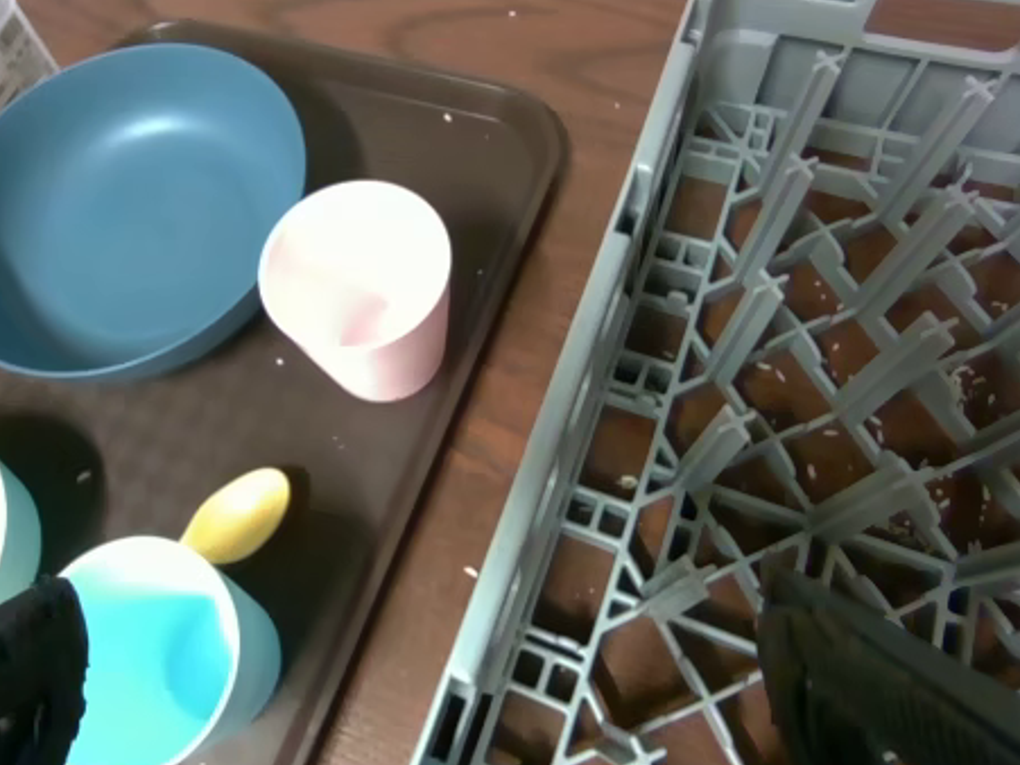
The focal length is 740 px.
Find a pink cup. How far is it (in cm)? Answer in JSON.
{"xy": [356, 261], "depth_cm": 32.5}
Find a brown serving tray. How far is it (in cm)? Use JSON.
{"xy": [455, 136], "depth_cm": 41.0}
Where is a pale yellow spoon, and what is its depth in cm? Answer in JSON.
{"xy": [236, 521], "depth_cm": 32.6}
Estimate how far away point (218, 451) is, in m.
0.353
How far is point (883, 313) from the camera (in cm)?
31.6
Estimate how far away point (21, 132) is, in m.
0.406
